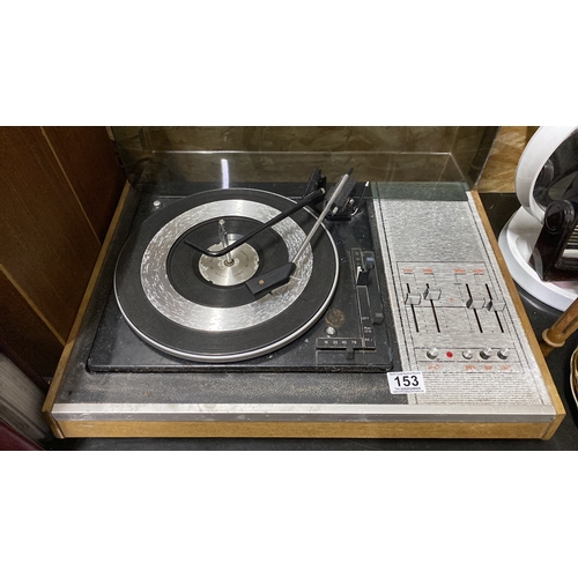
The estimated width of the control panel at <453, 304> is 5.5 inches.
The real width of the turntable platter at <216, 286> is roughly 10.4 inches.
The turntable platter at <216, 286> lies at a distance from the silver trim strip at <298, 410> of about 7.1 inches.
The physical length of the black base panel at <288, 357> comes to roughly 13.2 inches.
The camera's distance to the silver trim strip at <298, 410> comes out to 28.4 inches.
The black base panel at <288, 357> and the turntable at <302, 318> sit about 1.9 inches from each other.
